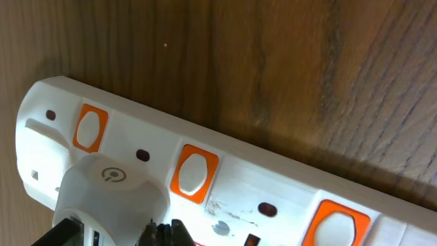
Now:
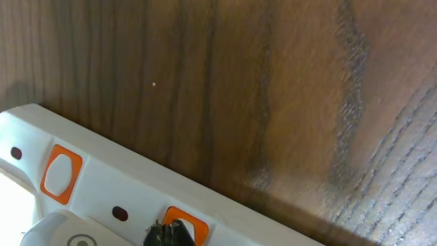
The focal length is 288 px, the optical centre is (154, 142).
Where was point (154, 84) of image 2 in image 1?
[165, 45]
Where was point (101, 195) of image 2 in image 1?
[125, 142]
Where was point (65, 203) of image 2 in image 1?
[96, 151]
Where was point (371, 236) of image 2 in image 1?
[359, 156]
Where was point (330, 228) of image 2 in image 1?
[324, 153]
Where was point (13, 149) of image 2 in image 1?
[48, 111]
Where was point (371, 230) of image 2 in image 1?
[357, 151]
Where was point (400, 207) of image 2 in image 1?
[380, 126]
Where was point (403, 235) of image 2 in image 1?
[384, 152]
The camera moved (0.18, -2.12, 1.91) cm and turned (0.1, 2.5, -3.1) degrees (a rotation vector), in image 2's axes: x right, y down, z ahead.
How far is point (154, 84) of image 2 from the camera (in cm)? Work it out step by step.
Same point in image 1: (165, 45)
Lens distortion: small
Corrected for the turn = (165, 45) rotated by (-0.1, -2.5, 3.1) degrees = (158, 46)
Shift in y = 46 − 84 = -38 px
Pixels from centre = 46 − 142 = -96 px
Depth = (focal length × move down − pixels from centre × move ahead) / shift = (288 × (-2.12) − (-96) × 1.91) / (-38) = (-610.56 − (-183.36)) / (-38) = -427.2 / (-38) = 11.2 cm
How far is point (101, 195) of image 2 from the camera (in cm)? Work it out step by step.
Same point in image 1: (125, 142)
Lens distortion: small
Corrected for the turn = (125, 142) rotated by (-0.1, -2.5, 3.1) degrees = (112, 141)
Shift in y = 141 − 195 = -54 px
Pixels from centre = 141 − 142 = -1 px
Depth = (focal length × move down − pixels from centre × move ahead) / shift = (288 × (-2.12) − (-1) × 1.91) / (-54) = (-610.56 − (-1.91)) / (-54) = -608.65 / (-54) = 11.3 cm
